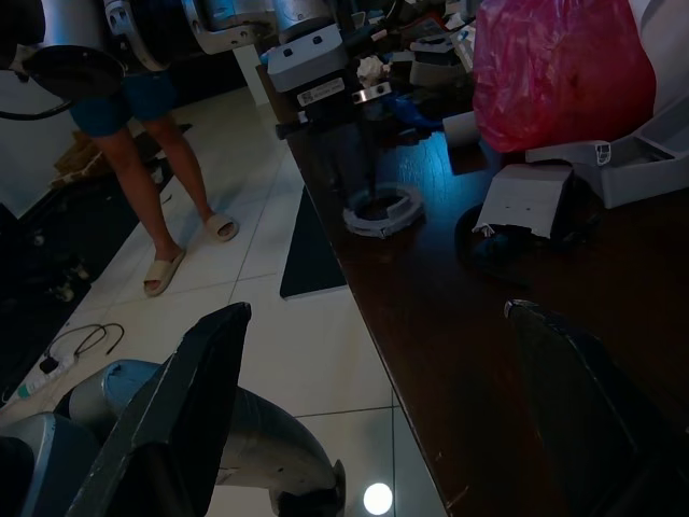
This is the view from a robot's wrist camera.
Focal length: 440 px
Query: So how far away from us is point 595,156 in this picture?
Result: 0.293m.
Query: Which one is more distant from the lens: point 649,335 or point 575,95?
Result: Point 575,95.
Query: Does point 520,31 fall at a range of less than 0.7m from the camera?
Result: Yes.
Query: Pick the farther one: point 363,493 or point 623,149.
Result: Point 363,493.
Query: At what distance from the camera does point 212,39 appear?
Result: 0.327m.
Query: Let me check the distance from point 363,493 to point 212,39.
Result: 0.876m.
